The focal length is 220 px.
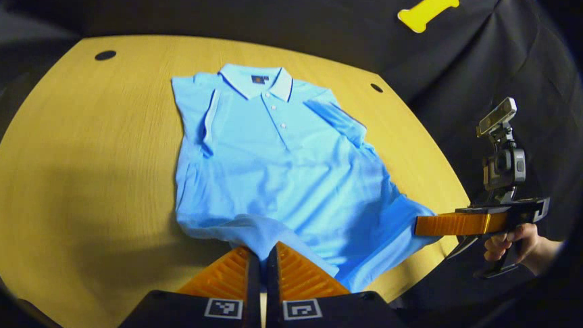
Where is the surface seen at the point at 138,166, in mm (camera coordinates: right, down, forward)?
(-194, 7, 231)

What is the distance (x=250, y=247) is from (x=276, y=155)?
214 mm

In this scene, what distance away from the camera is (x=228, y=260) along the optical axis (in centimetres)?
11.5

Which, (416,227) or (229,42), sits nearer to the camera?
(416,227)

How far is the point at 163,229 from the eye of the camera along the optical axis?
0.202m

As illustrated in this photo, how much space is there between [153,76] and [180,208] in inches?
12.37

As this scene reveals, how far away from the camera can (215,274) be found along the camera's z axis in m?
0.097

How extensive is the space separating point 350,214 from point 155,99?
0.382m

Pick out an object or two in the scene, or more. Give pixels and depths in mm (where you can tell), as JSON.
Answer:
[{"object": "wooden desk", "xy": [84, 183]}, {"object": "light blue polo shirt", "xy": [277, 170], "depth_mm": 312}]

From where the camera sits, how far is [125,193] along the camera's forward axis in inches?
8.01

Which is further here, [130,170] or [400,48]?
[400,48]

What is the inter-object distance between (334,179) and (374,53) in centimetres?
61.9

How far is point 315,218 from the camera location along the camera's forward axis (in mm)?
285

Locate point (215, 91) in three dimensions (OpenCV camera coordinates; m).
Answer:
(-0.137, -0.149, 0.363)

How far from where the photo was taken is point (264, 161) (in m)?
0.314

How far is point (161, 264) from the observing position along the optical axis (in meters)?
0.178

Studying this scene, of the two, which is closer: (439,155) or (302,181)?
(302,181)

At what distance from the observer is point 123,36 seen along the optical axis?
14.16 inches
